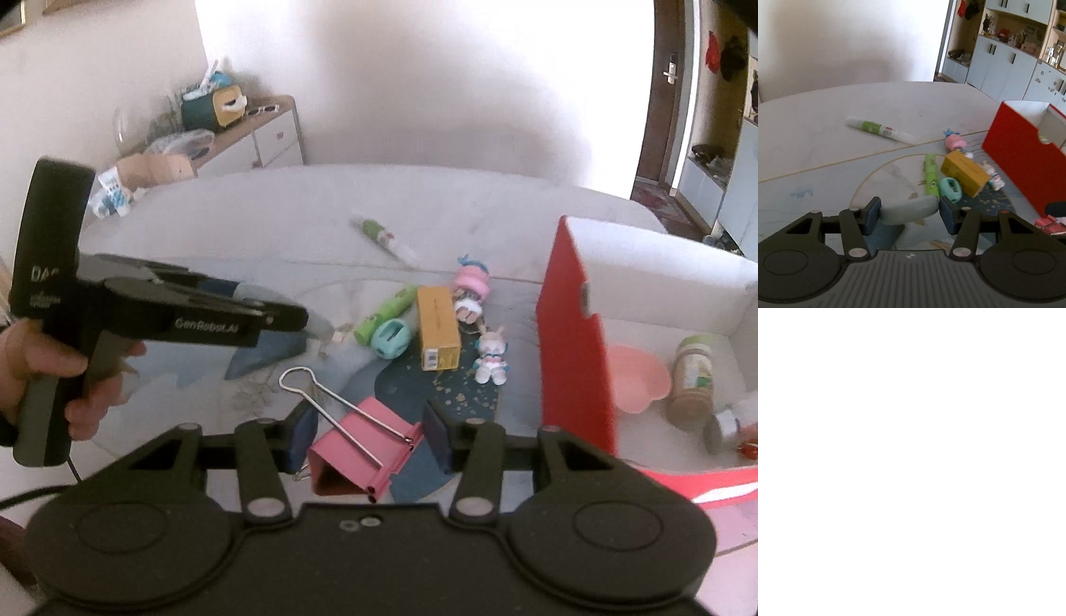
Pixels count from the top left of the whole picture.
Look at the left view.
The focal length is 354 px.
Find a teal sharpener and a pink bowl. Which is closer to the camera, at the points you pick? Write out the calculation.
Teal sharpener: pixel (389, 338), depth ≈ 29.6 cm
Pink bowl: pixel (637, 377), depth ≈ 22.2 cm
Comparison: 22.2 < 29.6
Closer: pink bowl
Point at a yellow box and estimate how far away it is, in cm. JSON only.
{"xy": [437, 326], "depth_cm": 27.7}
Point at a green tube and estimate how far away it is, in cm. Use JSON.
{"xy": [387, 310], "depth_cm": 31.8}
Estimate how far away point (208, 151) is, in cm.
76.4
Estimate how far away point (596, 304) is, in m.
0.286
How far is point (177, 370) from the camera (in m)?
0.313
